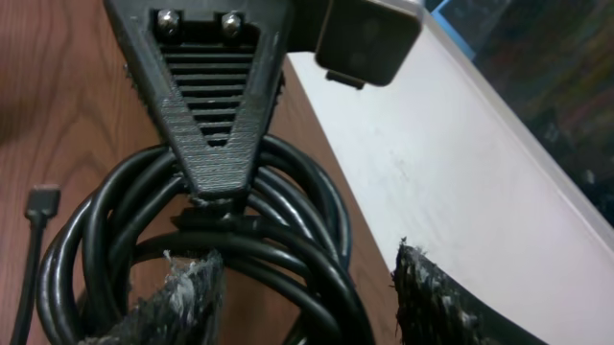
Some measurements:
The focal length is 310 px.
depth to point <273, 258>	9.5cm
point <597, 256> vs point <308, 21> nearer camera	point <308, 21>
point <572, 307> camera depth	48.8cm
sensor-to-point <415, 188> distance	68.0cm
point <415, 188> distance from point <219, 156>	64.5cm
